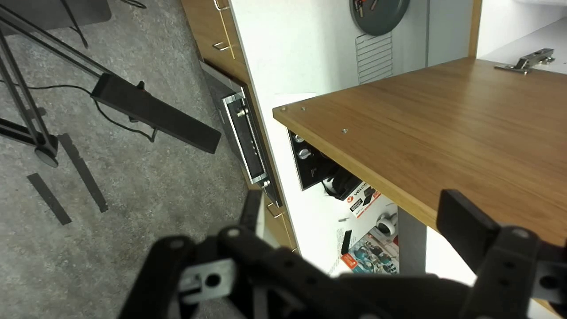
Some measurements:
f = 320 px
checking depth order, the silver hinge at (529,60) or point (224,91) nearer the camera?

The silver hinge at (529,60) is the nearer one.

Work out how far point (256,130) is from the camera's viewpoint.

Its depth is about 135.8 cm.

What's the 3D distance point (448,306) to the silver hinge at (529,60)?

They're about 70.8 cm apart.

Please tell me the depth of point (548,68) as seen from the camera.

Looks like 60.9 cm.

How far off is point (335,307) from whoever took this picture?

The camera is 7.4 cm from point (335,307).

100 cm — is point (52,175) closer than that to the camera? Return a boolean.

False

